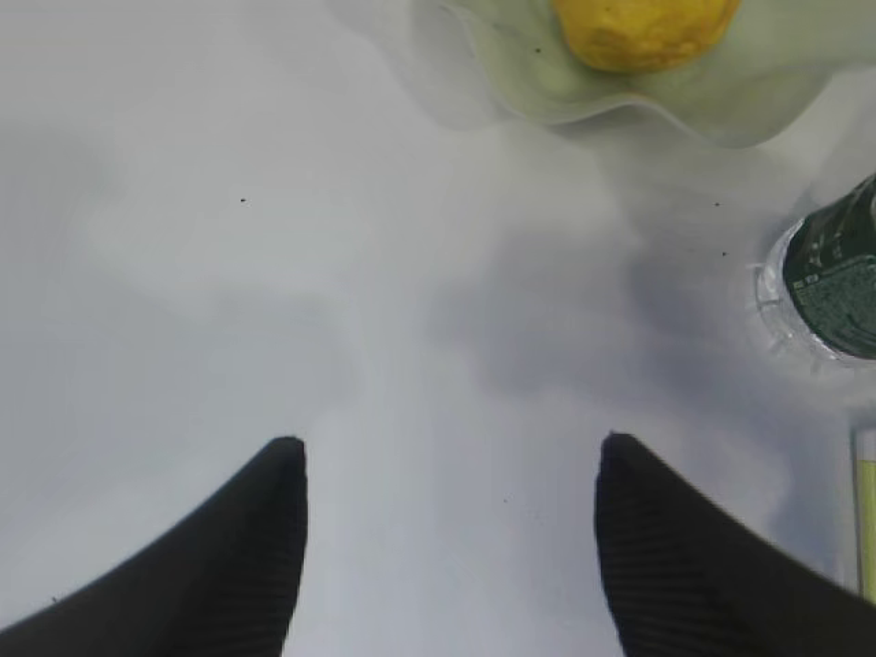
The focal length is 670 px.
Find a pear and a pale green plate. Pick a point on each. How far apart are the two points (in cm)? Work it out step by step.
Pear: pixel (637, 28), depth: about 24.8 cm
Pale green plate: pixel (765, 95), depth: about 24.9 cm
Difference in the image plane: about 5.3 cm
Depth difference = 24.9 - 24.8 = 0.1 cm
Straight-line distance = sqrt(difference in the image plane^2 + depth difference^2) = sqrt(5.3^2 + 0.1^2) = 5.3 cm
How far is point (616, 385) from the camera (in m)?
0.260
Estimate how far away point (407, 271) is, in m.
0.271
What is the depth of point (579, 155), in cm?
28.4
